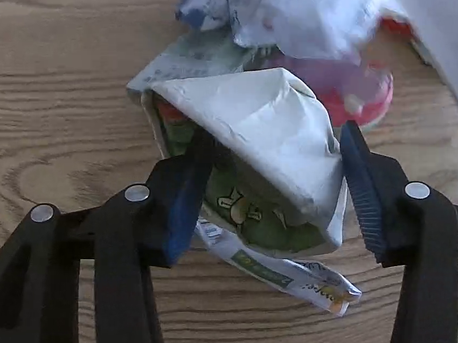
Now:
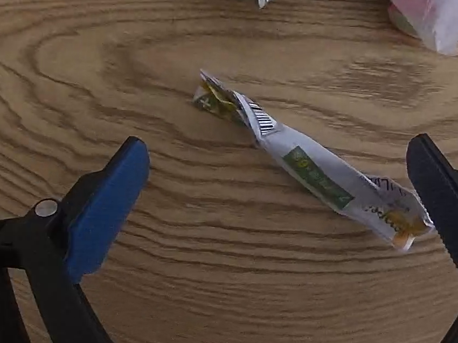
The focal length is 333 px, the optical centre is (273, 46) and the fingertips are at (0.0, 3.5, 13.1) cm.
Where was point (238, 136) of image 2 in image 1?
[193, 243]
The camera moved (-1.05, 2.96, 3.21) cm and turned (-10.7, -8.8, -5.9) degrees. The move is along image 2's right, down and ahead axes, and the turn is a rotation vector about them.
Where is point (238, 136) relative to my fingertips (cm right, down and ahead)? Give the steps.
Match in image 1: (193, 243)
Lens distortion: too large to triangulate
Depth: about 12.9 cm
Right of the camera = (x - centre x) * depth / focal length = (238 - 273) * 12.9 / 333 = -1.4 cm
Down from the camera = (y - centre y) * depth / focal length = (136 - 46) * 12.9 / 333 = 3.5 cm
Offset = (right, down, depth) - fingertips = (-1.4, 3.5, 12.9) - (0.0, 3.5, 13.1) = (-1.4, 0.0, -0.2) cm
Would closing now pinch that exact spot? yes
